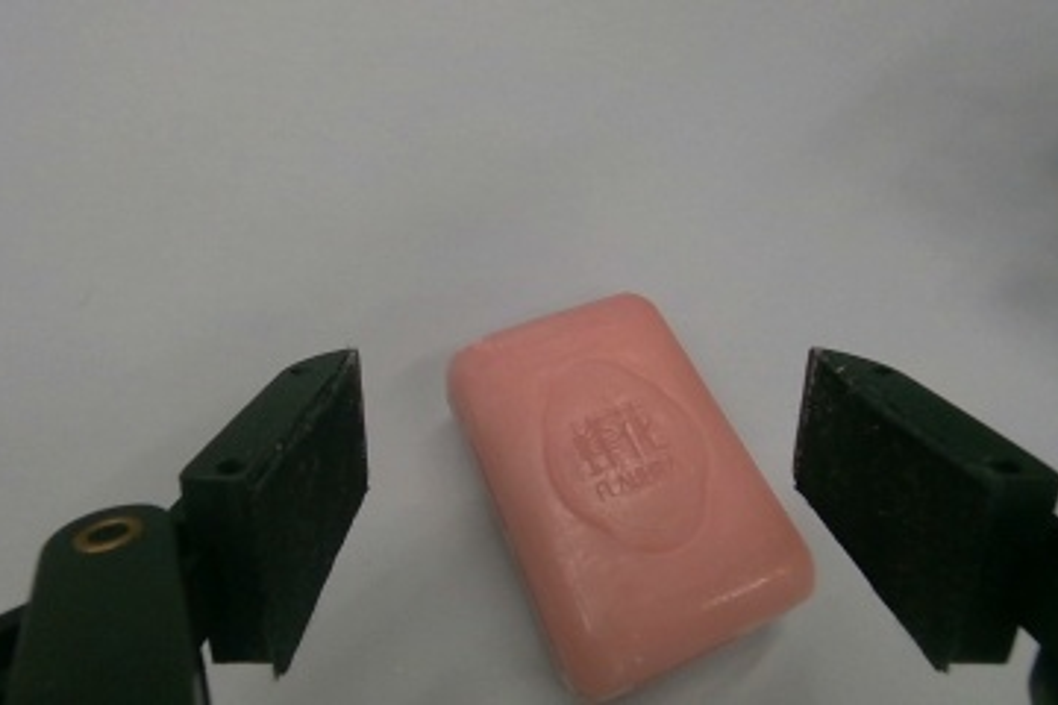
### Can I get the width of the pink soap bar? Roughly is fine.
5 cm.

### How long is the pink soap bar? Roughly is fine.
7 cm.

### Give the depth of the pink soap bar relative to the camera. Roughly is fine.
12 cm.

